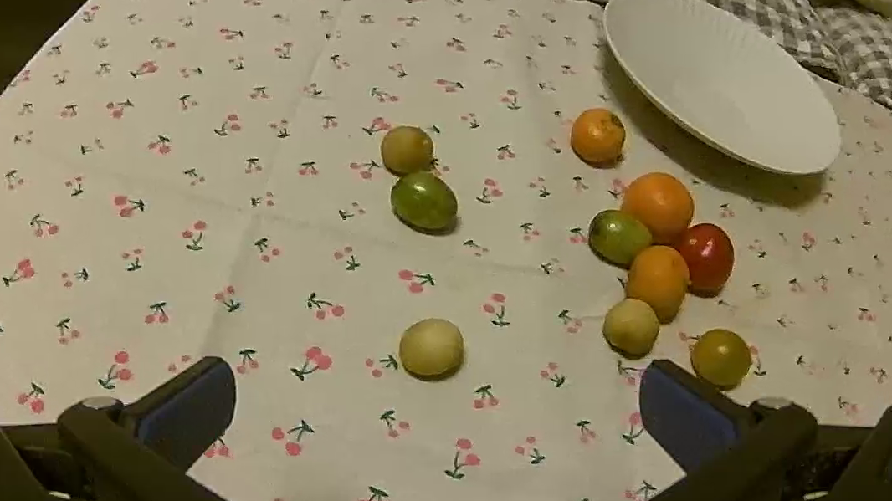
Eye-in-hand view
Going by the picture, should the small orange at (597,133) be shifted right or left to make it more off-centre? right
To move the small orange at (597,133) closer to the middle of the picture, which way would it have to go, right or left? left
